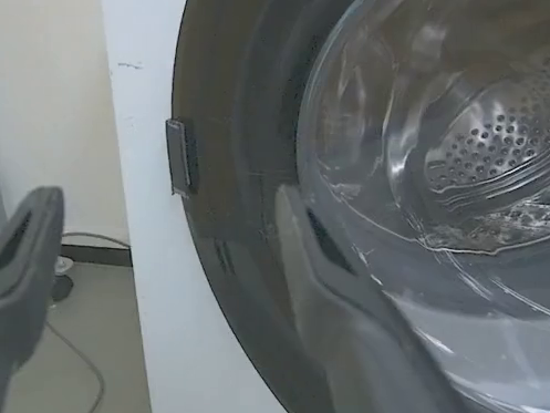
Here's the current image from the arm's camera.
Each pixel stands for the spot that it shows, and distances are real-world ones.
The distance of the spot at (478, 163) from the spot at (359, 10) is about 16.1 cm.
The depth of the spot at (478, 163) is 45.8 cm.
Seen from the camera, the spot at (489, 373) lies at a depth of 50.2 cm.
